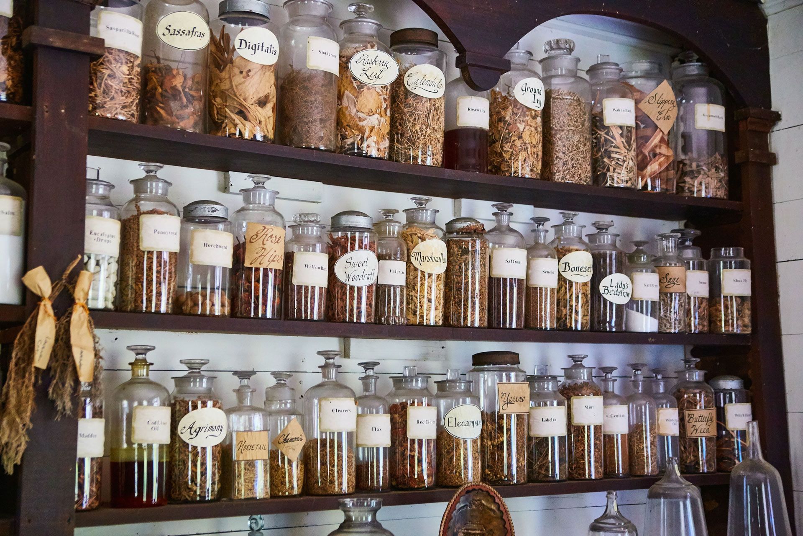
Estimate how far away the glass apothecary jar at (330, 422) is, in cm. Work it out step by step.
Edge pixels: (330, 350), (330, 494)
Actual size: about 27.6 cm
Size in pixels = 494 - 350 = 144 px
Focal length: about 810 px
Depth = focal length * actual size / size in pixels = 810 * 27.6 / 144 = 155.2 cm
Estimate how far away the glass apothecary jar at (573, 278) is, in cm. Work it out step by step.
Edge pixels: (567, 211), (579, 331)
Actual size: about 27.4 cm
Size in pixels = sqrt((579 - 567)^2 + (331 - 211)^2) = 121 px
Depth = focal length * actual size / size in pixels = 810 * 27.4 / 121 = 183.4 cm
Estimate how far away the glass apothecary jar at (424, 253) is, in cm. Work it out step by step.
Edge pixels: (422, 196), (428, 325)
Actual size: about 26.7 cm
Size in pixels = sqrt((428 - 422)^2 + (325 - 196)^2) = 129 px
Depth = focal length * actual size / size in pixels = 810 * 26.7 / 129 = 167.7 cm
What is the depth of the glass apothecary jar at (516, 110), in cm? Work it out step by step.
Edge pixels: (518, 42), (513, 176)
Actual size: about 30.0 cm
Size in pixels = sqrt((518 - 513)^2 + (176 - 42)^2) = 134 px
Depth = focal length * actual size / size in pixels = 810 * 30.0 / 134 = 181.3 cm
